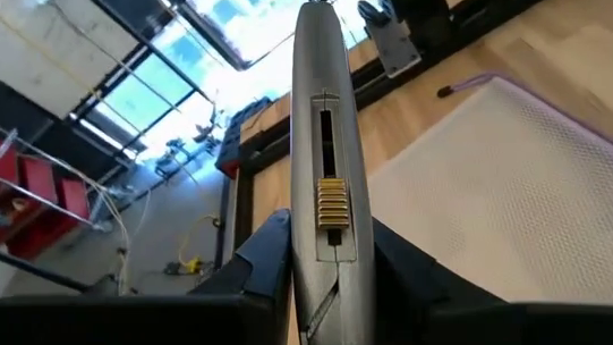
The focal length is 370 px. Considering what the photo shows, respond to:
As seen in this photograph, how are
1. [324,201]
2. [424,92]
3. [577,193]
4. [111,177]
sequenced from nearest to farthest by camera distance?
[324,201], [577,193], [424,92], [111,177]

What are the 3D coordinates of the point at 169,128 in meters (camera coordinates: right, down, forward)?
(-1.333, -0.423, 3.483)

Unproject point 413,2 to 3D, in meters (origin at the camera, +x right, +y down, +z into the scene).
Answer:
(0.132, -0.210, 0.456)

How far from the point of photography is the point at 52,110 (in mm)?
3063

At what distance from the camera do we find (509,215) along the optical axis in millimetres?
345

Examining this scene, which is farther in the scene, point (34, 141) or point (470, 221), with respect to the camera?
point (34, 141)

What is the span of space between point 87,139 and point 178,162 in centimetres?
91.9

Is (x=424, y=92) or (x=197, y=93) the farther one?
(x=197, y=93)

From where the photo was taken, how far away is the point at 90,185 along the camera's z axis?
361.4 cm

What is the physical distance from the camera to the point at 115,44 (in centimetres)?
284.6

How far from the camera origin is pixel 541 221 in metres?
0.326

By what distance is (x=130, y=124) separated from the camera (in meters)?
3.396

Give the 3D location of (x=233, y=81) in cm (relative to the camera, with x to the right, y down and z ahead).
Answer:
(-66.9, -83.8, 332.5)

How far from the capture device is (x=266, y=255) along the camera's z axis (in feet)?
0.246

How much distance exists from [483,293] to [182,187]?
3.215m

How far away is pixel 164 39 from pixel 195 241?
1.698m

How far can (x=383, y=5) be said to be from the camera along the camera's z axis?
0.474m

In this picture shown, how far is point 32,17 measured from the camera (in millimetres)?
2576

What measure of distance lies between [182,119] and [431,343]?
3636 mm

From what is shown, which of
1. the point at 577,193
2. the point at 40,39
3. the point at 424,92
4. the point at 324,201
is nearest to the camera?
the point at 324,201

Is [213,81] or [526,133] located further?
[213,81]

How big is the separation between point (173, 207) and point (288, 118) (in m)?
2.600

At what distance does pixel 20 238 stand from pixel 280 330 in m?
4.337
